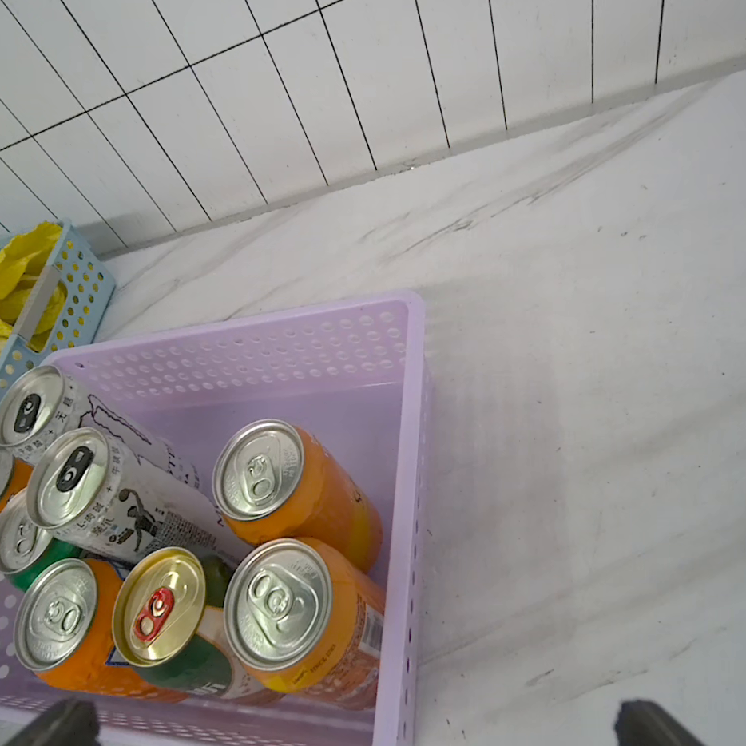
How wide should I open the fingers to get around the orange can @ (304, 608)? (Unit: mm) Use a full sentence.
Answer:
From the image, the width of the orange can @ (304, 608) is estimated at 73 millimeters.
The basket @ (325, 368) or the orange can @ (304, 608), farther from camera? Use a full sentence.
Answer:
When the basket @ (325, 368) and the orange can @ (304, 608) are compared by camera distance, the farther is the basket.
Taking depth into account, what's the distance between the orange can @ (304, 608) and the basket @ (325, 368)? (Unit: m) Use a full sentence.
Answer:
distance from the orange can @ (304, 608) to the basket @ (325, 368) is roughly 0.214 meters
